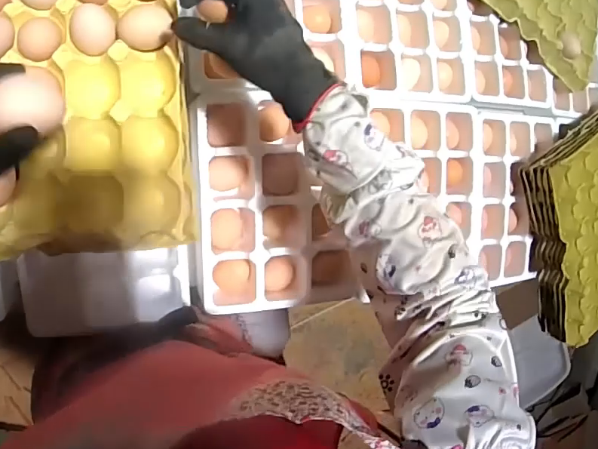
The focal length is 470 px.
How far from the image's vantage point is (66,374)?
0.42 m

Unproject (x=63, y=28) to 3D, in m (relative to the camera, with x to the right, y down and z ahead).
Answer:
(-0.199, -0.173, 0.342)

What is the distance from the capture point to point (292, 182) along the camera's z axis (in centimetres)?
53.8

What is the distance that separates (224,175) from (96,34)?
22.0cm

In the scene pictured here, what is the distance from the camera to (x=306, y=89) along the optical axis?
306 millimetres

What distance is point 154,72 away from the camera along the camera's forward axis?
37.9 cm

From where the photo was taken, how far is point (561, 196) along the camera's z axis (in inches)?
22.29

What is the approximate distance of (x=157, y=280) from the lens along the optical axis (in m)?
0.55

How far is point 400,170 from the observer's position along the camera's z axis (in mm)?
324

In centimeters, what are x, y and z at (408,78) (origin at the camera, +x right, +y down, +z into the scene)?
(14.6, -17.6, 55.7)

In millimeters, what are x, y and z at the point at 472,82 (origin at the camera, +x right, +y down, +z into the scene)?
(249, -182, 588)

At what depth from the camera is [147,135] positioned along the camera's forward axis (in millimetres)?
381

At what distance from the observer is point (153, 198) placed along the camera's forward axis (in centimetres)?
39.3

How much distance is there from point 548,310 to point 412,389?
48.7 centimetres
